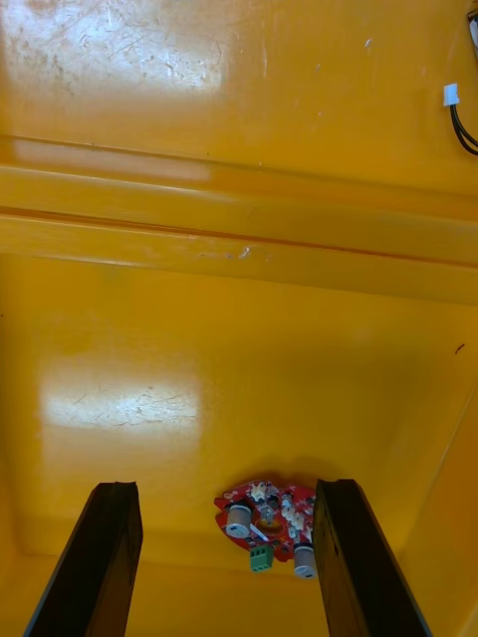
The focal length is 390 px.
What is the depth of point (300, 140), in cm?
18.6
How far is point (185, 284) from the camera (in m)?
0.215
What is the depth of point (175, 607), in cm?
29.2
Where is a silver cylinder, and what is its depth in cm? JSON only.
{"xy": [239, 519], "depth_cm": 26.2}
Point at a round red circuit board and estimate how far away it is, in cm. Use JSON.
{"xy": [284, 519], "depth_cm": 26.7}
